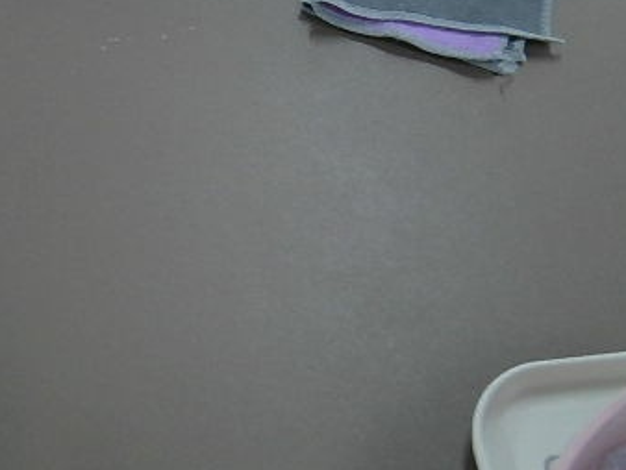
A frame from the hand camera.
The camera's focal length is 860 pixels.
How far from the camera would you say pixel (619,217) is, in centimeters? about 42.2 cm
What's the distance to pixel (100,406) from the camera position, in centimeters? about 35.1 cm
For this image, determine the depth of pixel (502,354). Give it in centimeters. about 37.7 cm
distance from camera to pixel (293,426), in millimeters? about 352 mm
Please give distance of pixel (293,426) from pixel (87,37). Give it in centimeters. about 24.9 cm
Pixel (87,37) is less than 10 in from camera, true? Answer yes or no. no
